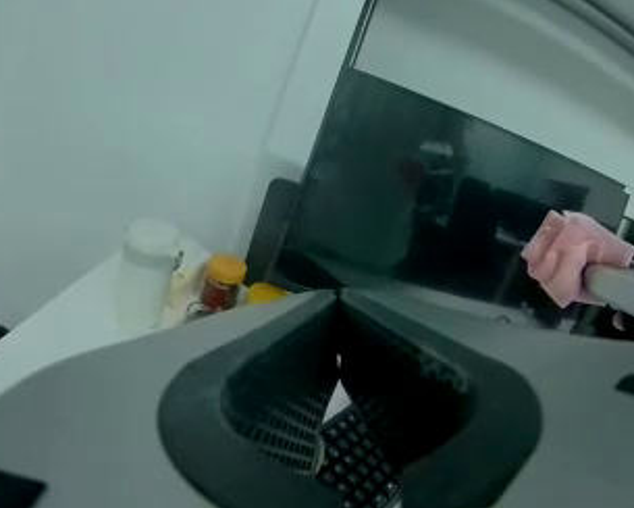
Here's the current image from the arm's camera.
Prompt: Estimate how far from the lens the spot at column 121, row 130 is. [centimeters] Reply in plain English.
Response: Along the camera's viewing axis, the spot at column 121, row 130 is 60.7 cm out.

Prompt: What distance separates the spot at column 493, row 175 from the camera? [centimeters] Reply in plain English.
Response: In this image, the depth of the spot at column 493, row 175 is roughly 45.2 cm.

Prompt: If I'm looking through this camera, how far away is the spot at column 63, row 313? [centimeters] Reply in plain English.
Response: The distance from the camera to the spot at column 63, row 313 is 42.9 cm.

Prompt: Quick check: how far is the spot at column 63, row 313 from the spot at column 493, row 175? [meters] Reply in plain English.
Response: The straight-line distance between the spot at column 63, row 313 and the spot at column 493, row 175 is 0.699 m.

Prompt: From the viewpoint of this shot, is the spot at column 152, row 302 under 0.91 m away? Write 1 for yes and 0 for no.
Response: 1

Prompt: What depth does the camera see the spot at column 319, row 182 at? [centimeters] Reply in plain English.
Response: Seen from the camera, the spot at column 319, row 182 lies at a depth of 45.8 cm.

